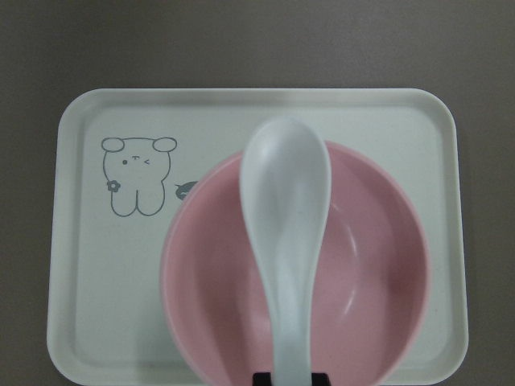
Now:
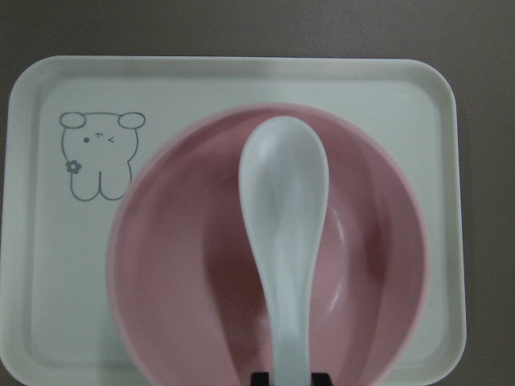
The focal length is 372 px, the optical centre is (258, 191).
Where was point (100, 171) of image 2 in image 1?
[137, 190]
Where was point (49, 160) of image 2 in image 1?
[92, 180]
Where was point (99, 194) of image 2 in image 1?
[136, 210]
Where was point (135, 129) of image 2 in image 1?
[168, 152]
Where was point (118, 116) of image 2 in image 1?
[153, 140]
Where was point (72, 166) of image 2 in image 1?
[112, 185]
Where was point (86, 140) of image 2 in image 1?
[124, 162]
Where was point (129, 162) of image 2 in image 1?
[162, 181]
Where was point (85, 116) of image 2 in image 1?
[124, 141]
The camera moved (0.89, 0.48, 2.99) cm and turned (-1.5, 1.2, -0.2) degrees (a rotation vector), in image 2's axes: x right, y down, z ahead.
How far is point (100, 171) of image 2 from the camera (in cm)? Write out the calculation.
Match in image 1: (137, 190)
Lens distortion: small
Without the rotation = (137, 190) rotated by (1.5, -1.2, 0.2) degrees = (128, 180)
Shift in x = 128 - 100 = 28 px
Pixels from centre = 128 - 258 = -130 px
Depth = (focal length * move right - pixels from centre * move ahead) / shift = (372 * 0.89 - (-130) * 2.99) / 28 = (331.08 - (-388.7)) / 28 = 719.78 / 28 = 25.7 cm
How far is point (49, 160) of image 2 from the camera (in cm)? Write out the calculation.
Match in image 1: (92, 180)
Lens distortion: small
Without the rotation = (92, 180) rotated by (1.5, -1.2, 0.2) degrees = (82, 169)
Shift in x = 82 - 49 = 33 px
Pixels from centre = 82 - 258 = -176 px
Depth = (focal length * move right - pixels from centre * move ahead) / shift = (372 * 0.89 - (-176) * 2.99) / 33 = (331.08 - (-526.24)) / 33 = 857.32 / 33 = 26.0 cm
